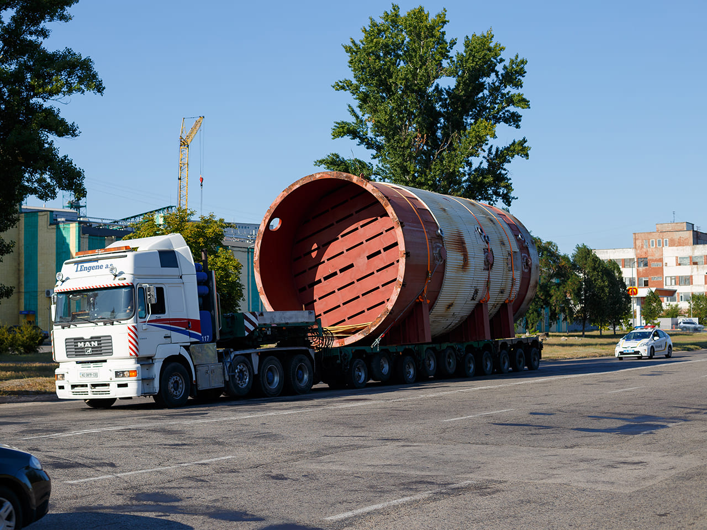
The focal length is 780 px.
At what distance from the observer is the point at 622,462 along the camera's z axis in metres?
8.91

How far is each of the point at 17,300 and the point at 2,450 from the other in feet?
208

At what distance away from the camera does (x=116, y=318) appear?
51.2ft

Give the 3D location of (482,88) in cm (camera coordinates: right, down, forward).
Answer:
(692, -946, 4184)

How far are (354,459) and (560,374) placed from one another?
17384mm

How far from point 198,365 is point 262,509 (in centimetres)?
1036

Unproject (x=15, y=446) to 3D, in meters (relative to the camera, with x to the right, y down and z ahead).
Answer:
(-4.53, 2.43, 10.44)

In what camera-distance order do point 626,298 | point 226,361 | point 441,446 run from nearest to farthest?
point 441,446, point 226,361, point 626,298

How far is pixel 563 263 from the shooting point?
225 feet

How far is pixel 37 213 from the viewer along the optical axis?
62.0 m

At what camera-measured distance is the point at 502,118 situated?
4212 cm

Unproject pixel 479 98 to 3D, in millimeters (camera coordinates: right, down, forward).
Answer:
(6788, -8957, 41969)

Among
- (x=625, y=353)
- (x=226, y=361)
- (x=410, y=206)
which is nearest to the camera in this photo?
(x=226, y=361)

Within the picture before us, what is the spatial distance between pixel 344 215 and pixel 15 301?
163 ft

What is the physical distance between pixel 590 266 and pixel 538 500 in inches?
2522

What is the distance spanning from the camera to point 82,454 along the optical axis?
31.9ft

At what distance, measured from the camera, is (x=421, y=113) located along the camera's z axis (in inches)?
1608

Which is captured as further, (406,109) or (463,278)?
(406,109)

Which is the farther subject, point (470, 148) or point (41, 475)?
point (470, 148)

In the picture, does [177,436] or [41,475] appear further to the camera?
[177,436]

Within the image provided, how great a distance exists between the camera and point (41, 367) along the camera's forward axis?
92.0 ft

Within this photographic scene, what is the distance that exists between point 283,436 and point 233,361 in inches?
270

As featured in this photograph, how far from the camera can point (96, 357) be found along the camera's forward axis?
15672 millimetres
